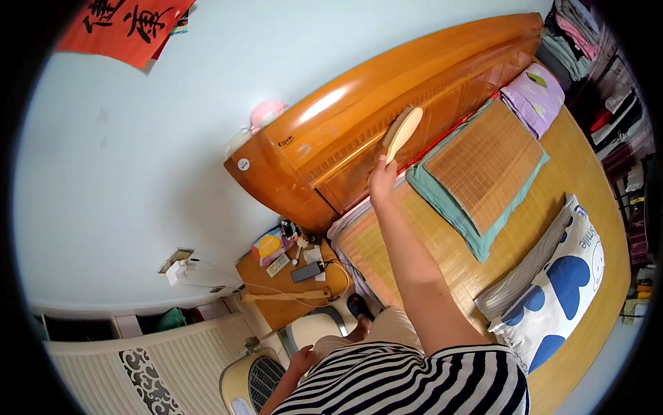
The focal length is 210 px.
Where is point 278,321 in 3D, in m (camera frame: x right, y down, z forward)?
(-0.266, 0.499, 0.828)

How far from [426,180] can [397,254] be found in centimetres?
43.2

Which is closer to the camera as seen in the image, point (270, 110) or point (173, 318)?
point (270, 110)

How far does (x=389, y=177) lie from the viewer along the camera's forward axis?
454 millimetres

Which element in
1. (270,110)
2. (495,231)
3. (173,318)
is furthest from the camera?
(173,318)

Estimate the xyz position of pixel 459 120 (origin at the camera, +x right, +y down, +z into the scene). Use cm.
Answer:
(51.9, -37.7, 74.4)

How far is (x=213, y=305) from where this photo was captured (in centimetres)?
116.1

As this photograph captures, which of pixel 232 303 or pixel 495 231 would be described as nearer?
pixel 495 231

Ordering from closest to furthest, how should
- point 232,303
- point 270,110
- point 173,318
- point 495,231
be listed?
1. point 270,110
2. point 495,231
3. point 173,318
4. point 232,303

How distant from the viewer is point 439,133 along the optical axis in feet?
2.38

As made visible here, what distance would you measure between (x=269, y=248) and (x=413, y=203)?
1.963 ft

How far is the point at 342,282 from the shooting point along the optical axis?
0.81 metres

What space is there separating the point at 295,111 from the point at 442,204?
23.39 inches

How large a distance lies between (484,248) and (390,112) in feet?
1.98

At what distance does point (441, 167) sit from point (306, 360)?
30.68 inches

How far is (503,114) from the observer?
2.232 ft

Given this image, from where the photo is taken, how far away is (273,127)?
14.84 inches

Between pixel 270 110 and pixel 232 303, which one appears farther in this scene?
pixel 232 303

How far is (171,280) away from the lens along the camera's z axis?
0.53 m

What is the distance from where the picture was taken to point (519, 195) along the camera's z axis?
0.65m

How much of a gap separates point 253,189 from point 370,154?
329mm

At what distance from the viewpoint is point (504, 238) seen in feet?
2.21

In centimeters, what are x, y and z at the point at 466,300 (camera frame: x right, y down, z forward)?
(50.3, 35.6, 66.7)
